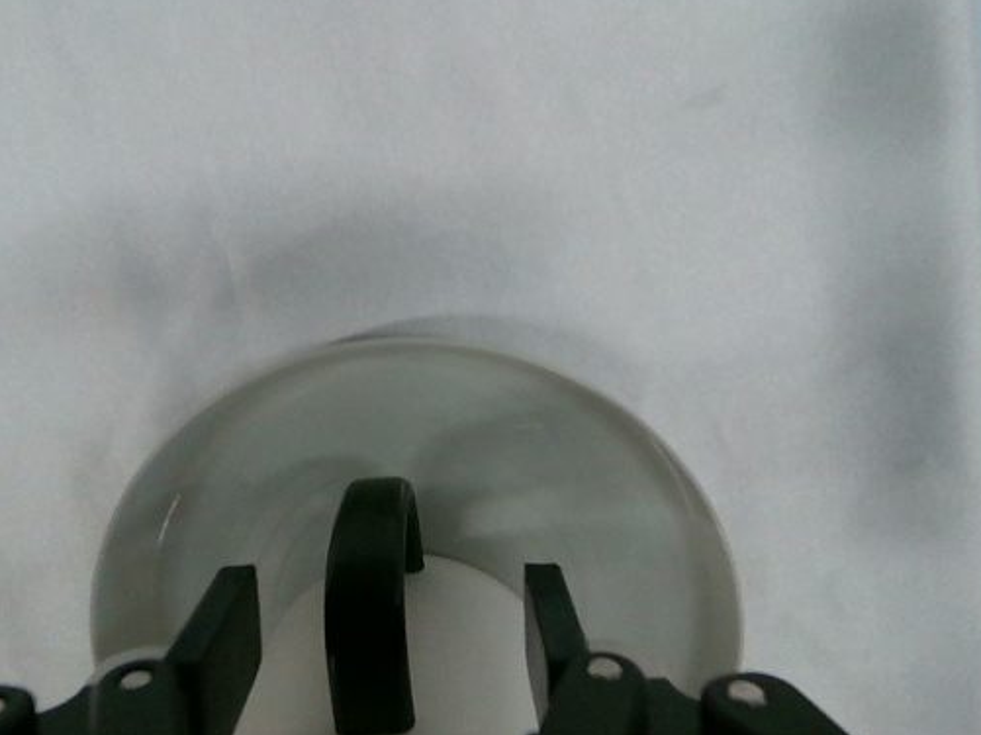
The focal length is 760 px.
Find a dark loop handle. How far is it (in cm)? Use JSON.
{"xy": [373, 622], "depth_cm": 14.5}
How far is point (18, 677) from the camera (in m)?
0.243
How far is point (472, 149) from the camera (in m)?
0.201
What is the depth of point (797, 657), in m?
0.229
